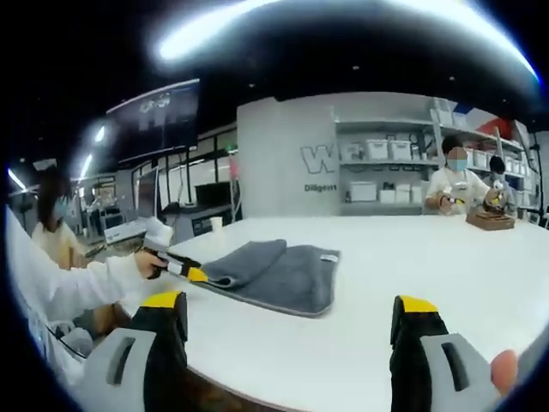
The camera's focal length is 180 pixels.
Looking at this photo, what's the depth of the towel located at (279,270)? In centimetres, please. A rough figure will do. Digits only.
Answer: 48
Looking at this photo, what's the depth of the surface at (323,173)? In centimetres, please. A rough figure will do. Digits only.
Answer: 284
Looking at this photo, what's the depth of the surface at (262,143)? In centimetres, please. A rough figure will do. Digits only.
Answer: 298
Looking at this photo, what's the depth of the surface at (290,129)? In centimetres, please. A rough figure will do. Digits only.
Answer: 287
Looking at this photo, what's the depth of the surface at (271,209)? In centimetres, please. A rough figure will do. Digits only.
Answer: 315
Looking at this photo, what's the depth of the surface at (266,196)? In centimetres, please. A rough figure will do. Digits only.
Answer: 313
